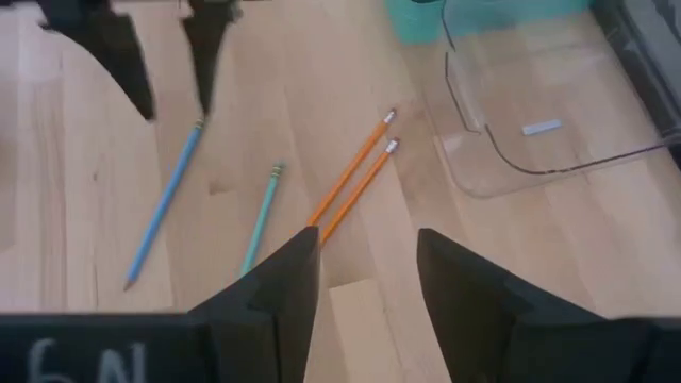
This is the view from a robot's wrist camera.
The gap between the jaw tips and the blue pencil at x=193, y=139 is about 11.8 inches.
Comparing the teal bin at x=415, y=16 with the light-blue pencil at x=278, y=169, the fingertips are nearer to the light-blue pencil.
